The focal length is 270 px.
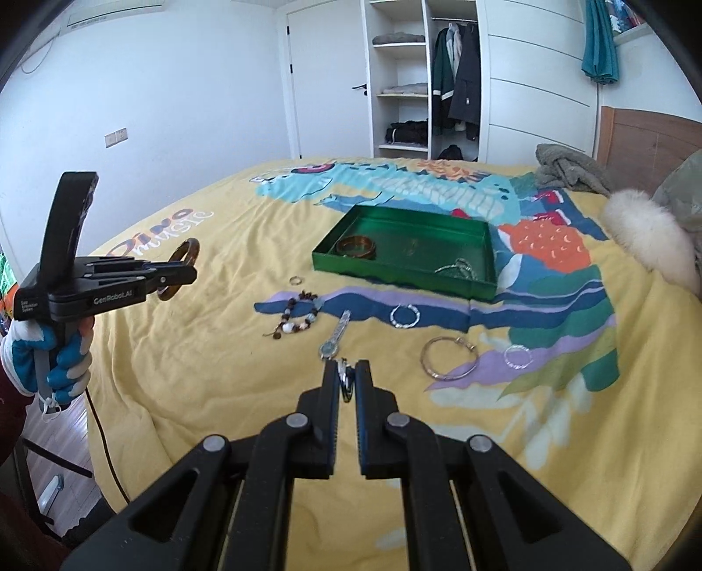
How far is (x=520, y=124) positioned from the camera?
106.1 centimetres

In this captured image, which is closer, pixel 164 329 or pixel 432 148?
pixel 164 329

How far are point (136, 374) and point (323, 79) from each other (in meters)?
2.630

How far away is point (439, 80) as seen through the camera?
1.192 meters

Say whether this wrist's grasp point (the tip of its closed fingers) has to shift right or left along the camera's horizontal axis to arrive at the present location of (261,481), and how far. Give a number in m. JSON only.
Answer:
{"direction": "left", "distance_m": 0.022}

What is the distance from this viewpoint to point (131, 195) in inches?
51.73

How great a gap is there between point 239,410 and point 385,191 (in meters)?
0.680

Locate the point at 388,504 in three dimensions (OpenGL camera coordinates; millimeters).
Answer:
(36, -181, -180)

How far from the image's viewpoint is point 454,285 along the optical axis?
0.379 metres

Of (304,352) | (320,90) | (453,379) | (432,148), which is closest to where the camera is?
(453,379)

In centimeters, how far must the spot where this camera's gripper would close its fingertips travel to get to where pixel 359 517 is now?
16.3

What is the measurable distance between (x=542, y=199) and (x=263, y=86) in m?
2.520

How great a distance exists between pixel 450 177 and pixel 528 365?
2.618 feet

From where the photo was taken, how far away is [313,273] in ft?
1.498

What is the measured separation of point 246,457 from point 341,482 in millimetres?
185

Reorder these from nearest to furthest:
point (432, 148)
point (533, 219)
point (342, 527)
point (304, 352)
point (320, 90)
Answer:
point (342, 527) < point (304, 352) < point (533, 219) < point (432, 148) < point (320, 90)

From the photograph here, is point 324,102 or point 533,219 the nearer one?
point 533,219

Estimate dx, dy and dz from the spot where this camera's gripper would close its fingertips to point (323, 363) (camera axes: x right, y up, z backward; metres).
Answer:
(-0.031, -0.045, -0.190)

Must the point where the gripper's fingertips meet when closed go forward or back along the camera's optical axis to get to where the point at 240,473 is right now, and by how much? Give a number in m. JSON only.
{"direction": "back", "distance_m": 0.068}

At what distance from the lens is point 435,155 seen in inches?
62.33

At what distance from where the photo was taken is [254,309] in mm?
402

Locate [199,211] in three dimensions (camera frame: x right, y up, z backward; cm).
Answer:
(-50.2, 28.7, -78.6)

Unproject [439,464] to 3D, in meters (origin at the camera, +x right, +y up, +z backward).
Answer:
(0.025, -0.045, -0.059)

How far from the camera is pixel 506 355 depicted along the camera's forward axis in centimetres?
28.6

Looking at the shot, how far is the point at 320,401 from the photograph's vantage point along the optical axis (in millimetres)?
89

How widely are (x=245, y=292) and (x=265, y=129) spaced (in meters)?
2.403

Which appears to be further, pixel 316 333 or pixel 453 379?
pixel 316 333
